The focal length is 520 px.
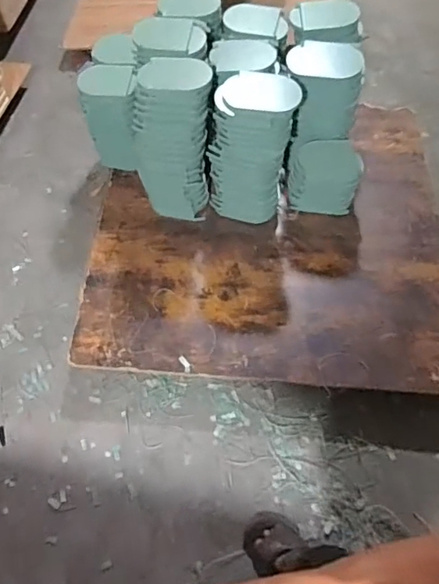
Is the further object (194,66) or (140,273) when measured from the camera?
(140,273)

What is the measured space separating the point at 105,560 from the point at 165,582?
0.163m

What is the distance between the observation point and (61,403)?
1.632m

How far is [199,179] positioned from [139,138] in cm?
24.3

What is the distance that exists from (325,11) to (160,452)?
1.445 m

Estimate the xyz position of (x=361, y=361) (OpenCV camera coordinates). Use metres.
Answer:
(0.398, 0.179, 1.579)

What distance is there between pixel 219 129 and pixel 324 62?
38.3cm

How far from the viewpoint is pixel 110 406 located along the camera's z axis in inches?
64.31

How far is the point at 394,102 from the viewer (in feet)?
7.781

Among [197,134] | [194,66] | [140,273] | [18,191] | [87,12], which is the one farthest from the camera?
[87,12]

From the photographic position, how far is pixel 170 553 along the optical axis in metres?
1.467

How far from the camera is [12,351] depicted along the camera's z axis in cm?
171.0

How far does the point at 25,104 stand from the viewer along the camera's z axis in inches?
90.50

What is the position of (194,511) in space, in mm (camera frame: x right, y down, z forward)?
(-79, 578, 1520)

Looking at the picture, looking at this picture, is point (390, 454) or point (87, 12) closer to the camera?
point (390, 454)

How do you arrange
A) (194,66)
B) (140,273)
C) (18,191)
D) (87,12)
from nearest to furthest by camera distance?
(194,66) → (140,273) → (18,191) → (87,12)

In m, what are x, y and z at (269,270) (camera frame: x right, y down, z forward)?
(0.158, -0.089, 1.726)

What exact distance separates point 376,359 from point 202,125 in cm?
85.0

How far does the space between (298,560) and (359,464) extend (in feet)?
1.041

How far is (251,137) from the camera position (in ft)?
4.773

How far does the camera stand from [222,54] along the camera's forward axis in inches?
58.85

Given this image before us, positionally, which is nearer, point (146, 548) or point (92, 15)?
point (146, 548)

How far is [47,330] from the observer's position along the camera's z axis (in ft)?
5.707
